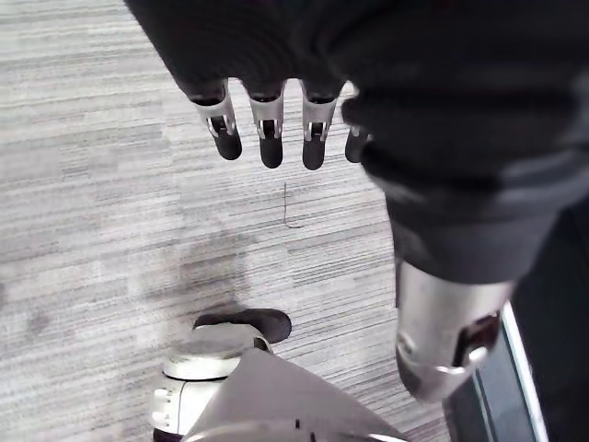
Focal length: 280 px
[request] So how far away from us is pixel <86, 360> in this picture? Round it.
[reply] It's 0.50 m away.
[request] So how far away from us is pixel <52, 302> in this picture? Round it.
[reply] It's 0.51 m away.
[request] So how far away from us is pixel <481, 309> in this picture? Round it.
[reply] It's 0.08 m away.
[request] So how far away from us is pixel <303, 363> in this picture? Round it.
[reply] It's 0.56 m away.
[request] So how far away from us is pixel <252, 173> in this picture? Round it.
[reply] It's 0.63 m away.
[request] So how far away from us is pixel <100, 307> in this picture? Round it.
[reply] It's 0.52 m away.
